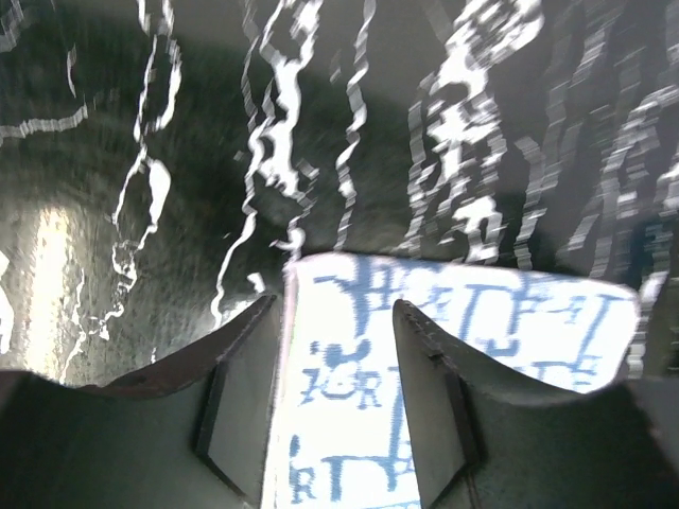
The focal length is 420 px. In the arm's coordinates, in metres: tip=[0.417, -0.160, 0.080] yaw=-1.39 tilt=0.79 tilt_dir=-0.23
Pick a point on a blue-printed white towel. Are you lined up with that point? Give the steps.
Blue-printed white towel: at (562, 329)
Where the gripper would land if lowered straight down: (283, 273)
Offset right in the image ≈ 0.196 m
Offset up in the image ≈ -0.049 m
Image right, in the arm's axes = (cos(yaw), sin(yaw)) = (cos(-1.39), sin(-1.39)) = (0.180, -0.984)
Image up, in the arm's axes = (-sin(yaw), cos(yaw)) = (0.984, 0.180)
Move = offset right × image right + offset up × image up = 0.196 × (0.180, -0.984) + (-0.049) × (0.984, 0.180) = (-0.013, -0.202) m
New position = tip + move = (0.417, -0.160) + (-0.013, -0.202) = (0.404, -0.362) m
Length of the move = √((-0.013)² + (-0.202)²) = 0.202 m
Lined up (within 0.02 m)? 0.202 ≥ 0.02, so no
